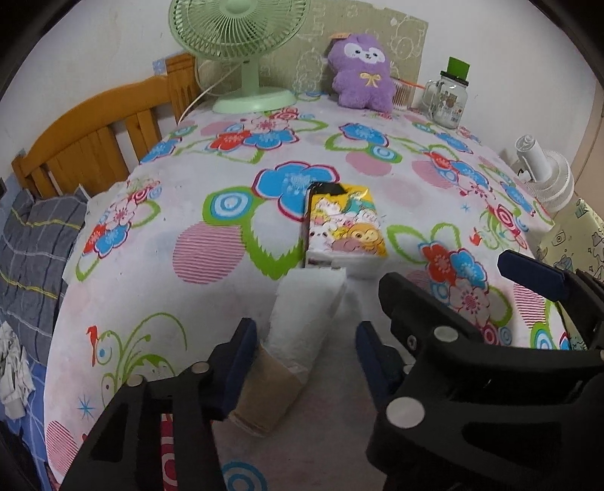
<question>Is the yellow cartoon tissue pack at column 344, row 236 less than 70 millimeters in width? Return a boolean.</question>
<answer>true</answer>
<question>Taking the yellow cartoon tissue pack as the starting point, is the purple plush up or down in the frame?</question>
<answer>up</answer>
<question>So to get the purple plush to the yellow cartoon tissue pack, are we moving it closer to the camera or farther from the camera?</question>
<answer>closer</answer>
